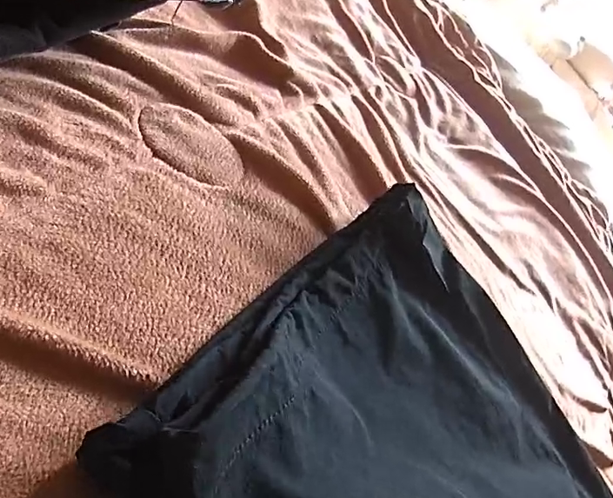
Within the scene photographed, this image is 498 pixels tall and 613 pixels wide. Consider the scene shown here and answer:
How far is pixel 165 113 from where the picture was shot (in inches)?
9.82

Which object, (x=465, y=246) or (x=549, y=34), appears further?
(x=549, y=34)

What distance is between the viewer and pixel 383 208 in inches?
10.96

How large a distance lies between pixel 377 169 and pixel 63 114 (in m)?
0.203

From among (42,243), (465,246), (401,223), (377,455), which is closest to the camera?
(42,243)

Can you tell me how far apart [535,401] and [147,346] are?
0.225 meters

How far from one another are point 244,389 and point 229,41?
25.6 cm

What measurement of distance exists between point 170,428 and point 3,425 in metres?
0.045

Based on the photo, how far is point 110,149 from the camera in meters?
0.211

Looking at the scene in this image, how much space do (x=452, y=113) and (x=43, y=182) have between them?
0.497 m

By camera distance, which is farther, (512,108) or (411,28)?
(512,108)

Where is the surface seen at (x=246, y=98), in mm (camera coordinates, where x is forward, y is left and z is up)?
(309, 32, 91)

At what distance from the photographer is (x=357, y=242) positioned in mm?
255

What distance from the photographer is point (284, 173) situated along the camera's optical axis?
270mm

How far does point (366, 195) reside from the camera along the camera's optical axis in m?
0.333

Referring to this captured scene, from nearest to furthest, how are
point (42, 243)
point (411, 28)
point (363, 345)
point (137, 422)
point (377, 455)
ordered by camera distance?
1. point (137, 422)
2. point (42, 243)
3. point (377, 455)
4. point (363, 345)
5. point (411, 28)

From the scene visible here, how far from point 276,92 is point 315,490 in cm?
26.5

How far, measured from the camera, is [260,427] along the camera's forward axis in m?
0.155

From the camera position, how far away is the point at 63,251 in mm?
160

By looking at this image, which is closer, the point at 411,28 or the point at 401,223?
the point at 401,223

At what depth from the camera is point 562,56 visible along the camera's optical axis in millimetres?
1390

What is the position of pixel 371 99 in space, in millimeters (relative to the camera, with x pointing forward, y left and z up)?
(481, -63, 140)

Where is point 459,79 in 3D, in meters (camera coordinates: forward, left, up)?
(0.662, -0.205, 0.230)
